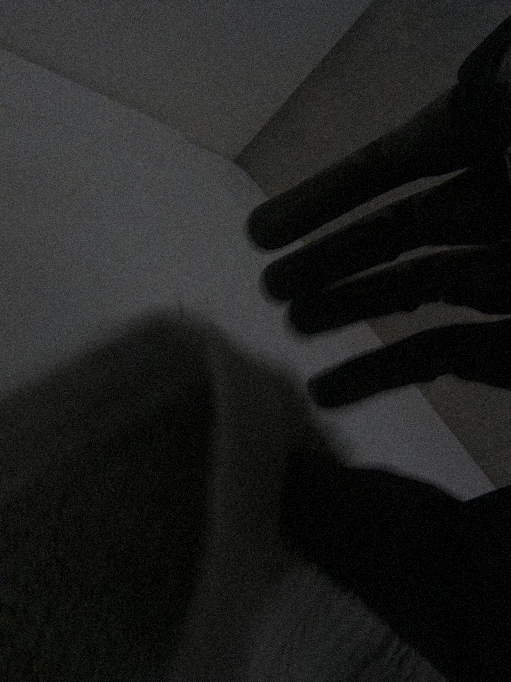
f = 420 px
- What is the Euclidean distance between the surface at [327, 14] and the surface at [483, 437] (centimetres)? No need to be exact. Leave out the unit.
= 57
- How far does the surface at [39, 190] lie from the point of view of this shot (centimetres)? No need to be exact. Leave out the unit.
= 22
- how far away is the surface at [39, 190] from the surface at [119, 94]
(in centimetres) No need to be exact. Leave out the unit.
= 23
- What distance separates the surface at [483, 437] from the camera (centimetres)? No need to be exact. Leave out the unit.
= 57
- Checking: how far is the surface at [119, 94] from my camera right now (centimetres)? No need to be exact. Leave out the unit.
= 39
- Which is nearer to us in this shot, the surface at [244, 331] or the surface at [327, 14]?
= surface at [244, 331]
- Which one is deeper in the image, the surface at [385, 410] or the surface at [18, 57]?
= surface at [385, 410]
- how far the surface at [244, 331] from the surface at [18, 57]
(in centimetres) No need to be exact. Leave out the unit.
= 26
